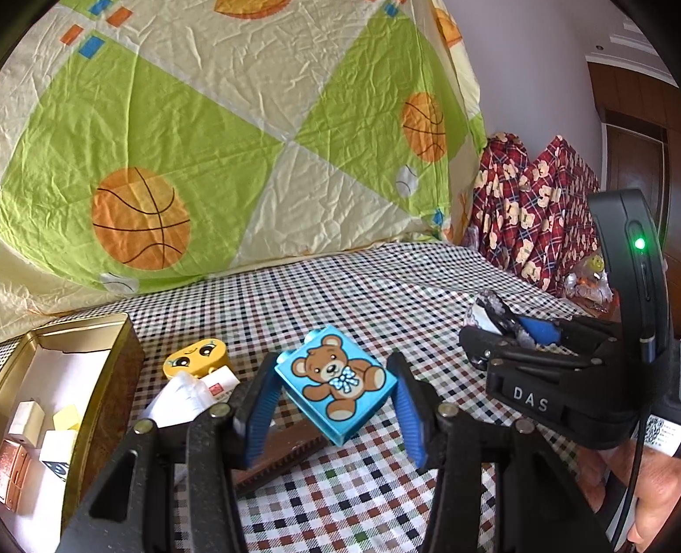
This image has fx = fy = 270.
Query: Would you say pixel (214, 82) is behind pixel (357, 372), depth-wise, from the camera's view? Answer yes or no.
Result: Yes.
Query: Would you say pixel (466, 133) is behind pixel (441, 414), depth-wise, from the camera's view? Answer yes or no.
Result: Yes.
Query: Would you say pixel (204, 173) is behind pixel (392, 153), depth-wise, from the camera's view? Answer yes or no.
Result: No.
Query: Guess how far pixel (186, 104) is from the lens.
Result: Approximately 27.2 cm.
